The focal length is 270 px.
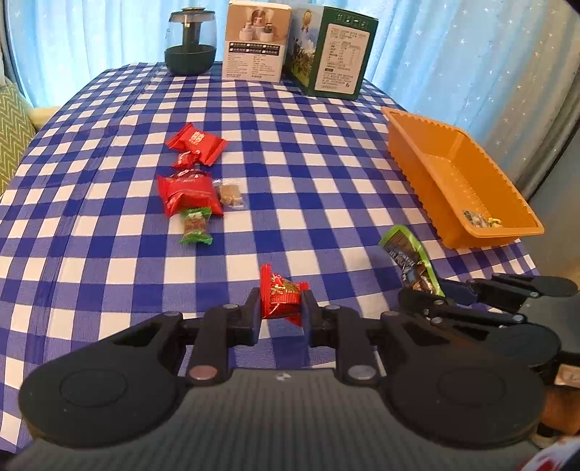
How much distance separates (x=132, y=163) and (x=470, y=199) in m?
0.521

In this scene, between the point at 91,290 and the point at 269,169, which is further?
the point at 269,169

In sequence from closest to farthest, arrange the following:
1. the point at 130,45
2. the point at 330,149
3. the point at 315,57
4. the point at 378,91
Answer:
the point at 330,149, the point at 315,57, the point at 378,91, the point at 130,45

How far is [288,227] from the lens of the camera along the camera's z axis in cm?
27.7

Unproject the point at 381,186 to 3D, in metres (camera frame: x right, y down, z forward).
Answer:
(0.135, -0.058, 0.351)

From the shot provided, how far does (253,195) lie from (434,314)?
21.9 centimetres

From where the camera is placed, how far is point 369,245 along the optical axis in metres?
0.279

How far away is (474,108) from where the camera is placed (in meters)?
0.785

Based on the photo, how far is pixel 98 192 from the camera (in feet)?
0.866

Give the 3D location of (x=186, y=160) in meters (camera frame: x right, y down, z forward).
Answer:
(-0.112, -0.080, 0.294)

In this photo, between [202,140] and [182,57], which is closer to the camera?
[202,140]

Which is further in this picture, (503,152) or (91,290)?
(503,152)

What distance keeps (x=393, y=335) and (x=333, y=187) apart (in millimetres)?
270

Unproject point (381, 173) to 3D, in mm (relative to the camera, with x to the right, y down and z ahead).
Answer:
(146, -81, 374)

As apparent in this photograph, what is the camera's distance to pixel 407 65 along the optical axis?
72.5cm

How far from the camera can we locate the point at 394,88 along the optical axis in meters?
0.806

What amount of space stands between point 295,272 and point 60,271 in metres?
0.232

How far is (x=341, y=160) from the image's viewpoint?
37.6 centimetres

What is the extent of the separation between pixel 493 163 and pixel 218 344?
0.507 meters

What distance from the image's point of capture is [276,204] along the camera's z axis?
0.296m

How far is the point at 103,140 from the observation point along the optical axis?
1.073ft

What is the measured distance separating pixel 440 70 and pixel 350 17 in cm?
53.3

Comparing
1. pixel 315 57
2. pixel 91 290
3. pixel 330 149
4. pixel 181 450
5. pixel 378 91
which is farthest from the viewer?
pixel 378 91
